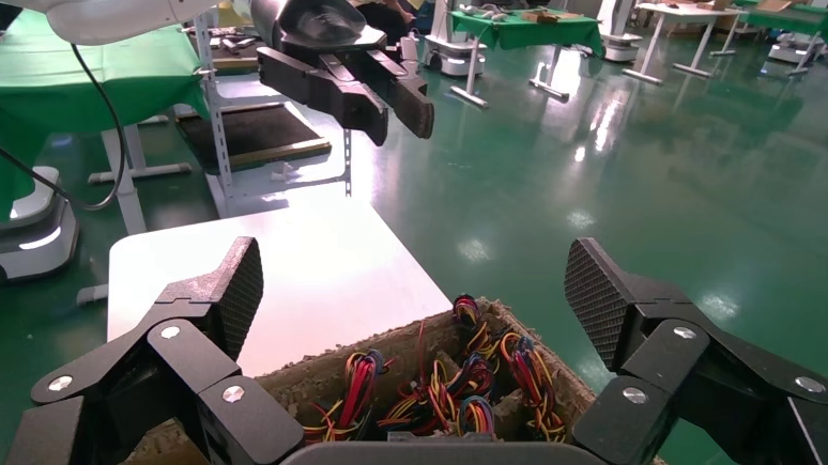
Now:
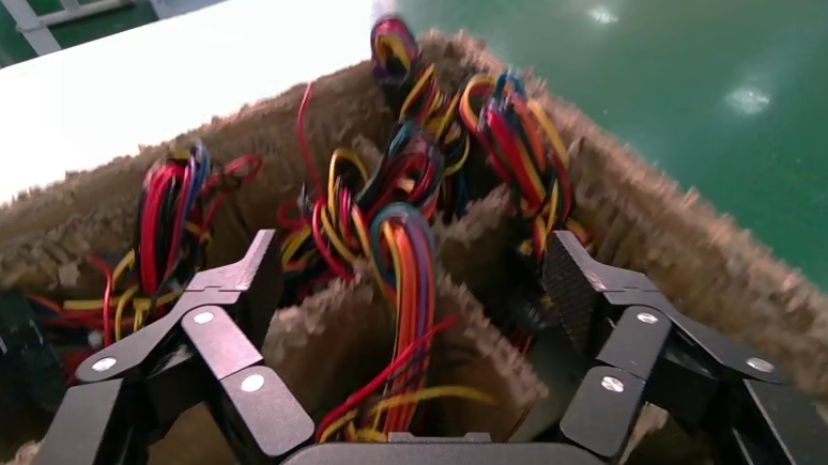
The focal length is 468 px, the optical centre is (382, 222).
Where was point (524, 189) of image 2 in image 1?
[532, 394]
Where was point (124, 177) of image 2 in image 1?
[332, 361]
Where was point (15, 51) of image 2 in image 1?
[83, 197]
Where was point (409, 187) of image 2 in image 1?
[475, 385]
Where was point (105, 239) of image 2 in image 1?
[313, 393]
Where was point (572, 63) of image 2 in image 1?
[553, 270]
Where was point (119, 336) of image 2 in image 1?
hidden
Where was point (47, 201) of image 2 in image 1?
[297, 370]
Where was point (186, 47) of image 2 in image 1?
[270, 239]
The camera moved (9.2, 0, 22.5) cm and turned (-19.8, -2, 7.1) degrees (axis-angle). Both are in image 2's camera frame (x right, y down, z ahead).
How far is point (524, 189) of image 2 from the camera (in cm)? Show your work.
In image 1: (532, 394)
Lens distortion: small
Without the rotation = (532, 394) rotated by (19.8, 2, -7.1) degrees = (551, 207)
Shift in x = 551 − 524 = 27 px
Pixels from centre = 551 − 382 = 169 px
Depth = (focal length × move right − pixels from centre × move ahead) / shift = (468 × 9.2 − 169 × 22.5) / 27 = (4305.6 − 3802.5) / 27 = 503.1 / 27 = 18.6 cm
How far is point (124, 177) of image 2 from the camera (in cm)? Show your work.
In image 1: (332, 361)
Lens distortion: small
Without the rotation = (332, 361) rotated by (19.8, 2, -7.1) degrees = (357, 199)
Shift in x = 357 − 124 = 233 px
Pixels from centre = 357 − 382 = -25 px
Depth = (focal length × move right − pixels from centre × move ahead) / shift = (468 × 9.2 − (-25) × 22.5) / 233 = (4305.6 − (-562.5)) / 233 = 4868.1 / 233 = 20.9 cm
